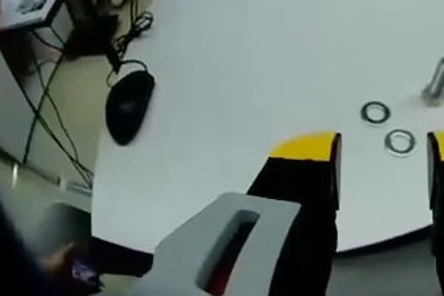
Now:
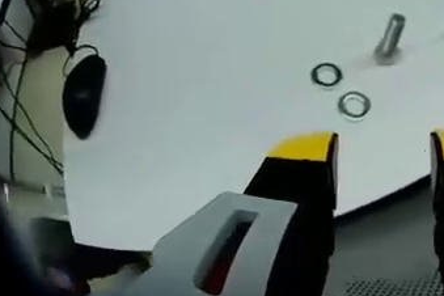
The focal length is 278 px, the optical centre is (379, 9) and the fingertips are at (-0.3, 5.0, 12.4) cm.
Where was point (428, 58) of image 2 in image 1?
out of view
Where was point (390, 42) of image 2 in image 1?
[438, 84]
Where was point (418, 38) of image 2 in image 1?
out of view
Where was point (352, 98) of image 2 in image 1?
[398, 135]
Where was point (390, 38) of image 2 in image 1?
[438, 81]
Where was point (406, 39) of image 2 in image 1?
out of view
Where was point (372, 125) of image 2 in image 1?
[416, 160]
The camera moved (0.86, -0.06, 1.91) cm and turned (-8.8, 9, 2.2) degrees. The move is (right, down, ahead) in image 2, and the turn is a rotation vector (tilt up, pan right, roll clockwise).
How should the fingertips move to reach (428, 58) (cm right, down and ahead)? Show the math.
Match in image 1: out of view, so can't triangulate
Estimated depth ~ 36.3 cm
Right of the camera ~ 6.6 cm
Down from the camera ~ 6.5 cm
From the fingertips = (right, down, depth) - fingertips = (6.6, 6.5, 36.3) - (-0.3, 5.0, 12.4) = (6.9, 1.5, 23.9) cm
Between the fingers? no
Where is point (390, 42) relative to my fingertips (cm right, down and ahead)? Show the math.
Match in image 1: (438, 84)
Lens distortion: small
Without the rotation = (438, 84) rotated by (8.8, -9, -2.2) degrees = (394, 37)
Shift in y = 37 - 42 = -5 px, too small to triangulate
Estimated depth ~ 32.0 cm
Right of the camera = (x - centre x) * depth / focal length = (390 - 379) * 32.0 / 278 = 1.3 cm
Down from the camera = (y - centre y) * depth / focal length = (42 - 9) * 32.0 / 278 = 3.8 cm
From the fingertips = (right, down, depth) - fingertips = (1.3, 3.8, 32.0) - (-0.3, 5.0, 12.4) = (1.6, -1.2, 19.6) cm
Between the fingers? no
